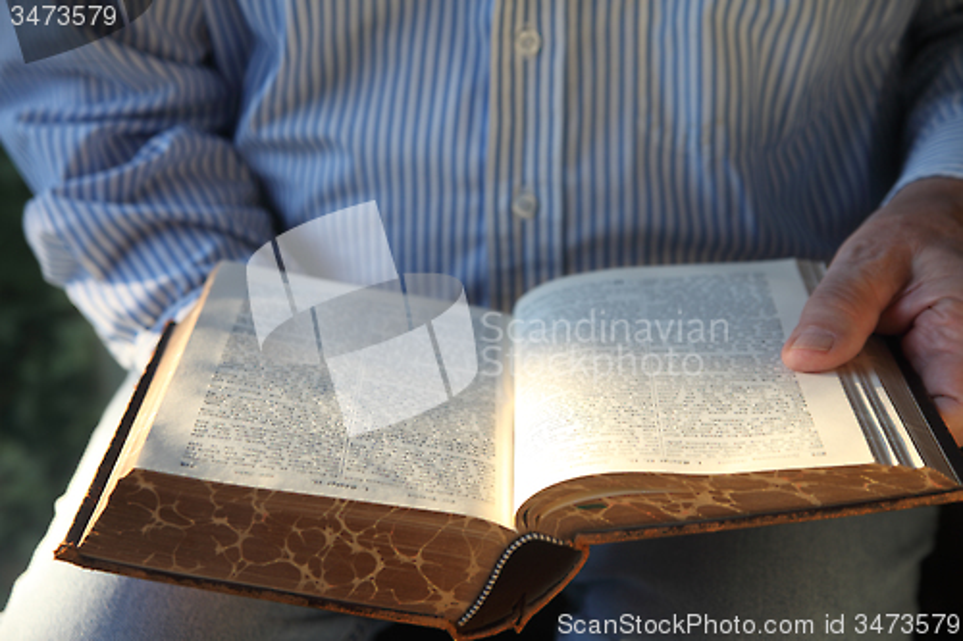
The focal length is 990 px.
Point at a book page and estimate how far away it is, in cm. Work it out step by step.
Pixel: (311, 430)
Edge pixels: (172, 384), (507, 461)
Size in pixels = sqrt((507 - 172)**2 + (461 - 384)**2) = 344 px
Physical size ~ 15.5 cm
Depth = focal length * physical size / size in pixels = 990 * 15.5 / 344 = 44.6 cm
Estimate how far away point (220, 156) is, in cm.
64.2
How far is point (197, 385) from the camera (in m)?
0.450
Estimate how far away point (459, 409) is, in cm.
48.1
